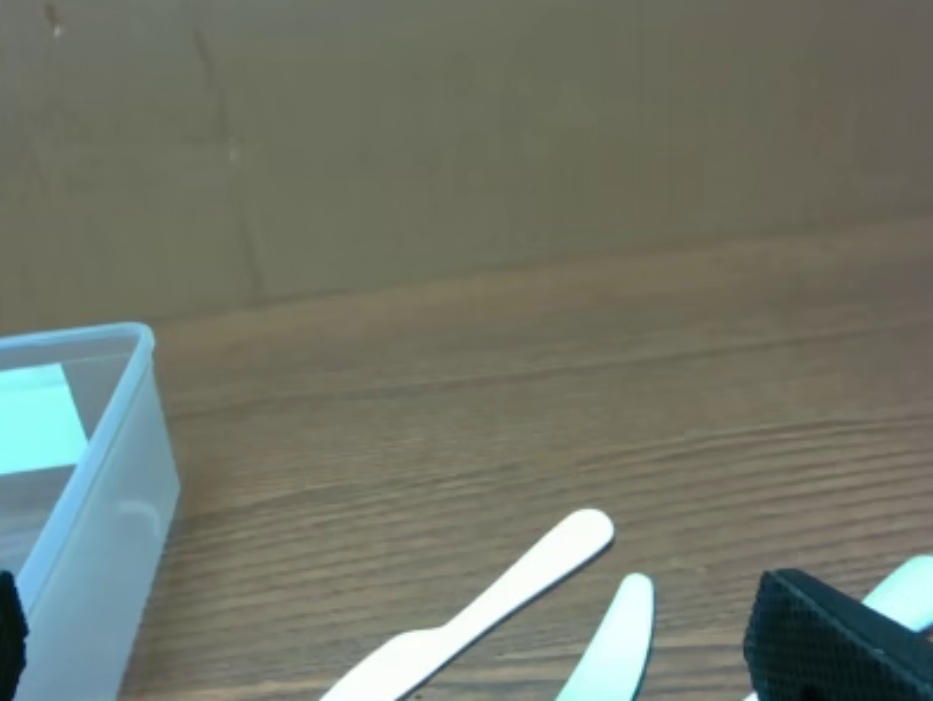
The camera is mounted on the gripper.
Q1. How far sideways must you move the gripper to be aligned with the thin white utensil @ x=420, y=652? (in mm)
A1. Seen from the wrist camera, the thin white utensil @ x=420, y=652 is offset from the fingertips by 17 mm right.

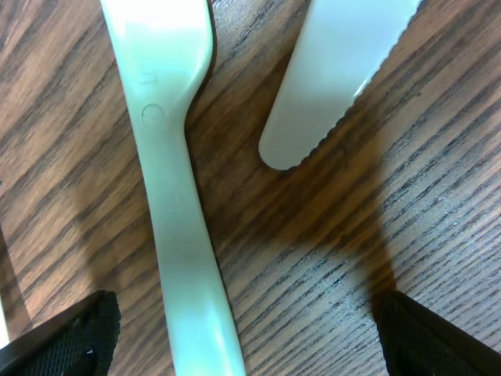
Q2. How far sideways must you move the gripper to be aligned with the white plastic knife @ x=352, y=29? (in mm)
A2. Seen from the wrist camera, the white plastic knife @ x=352, y=29 is offset from the fingertips by 23 mm right.

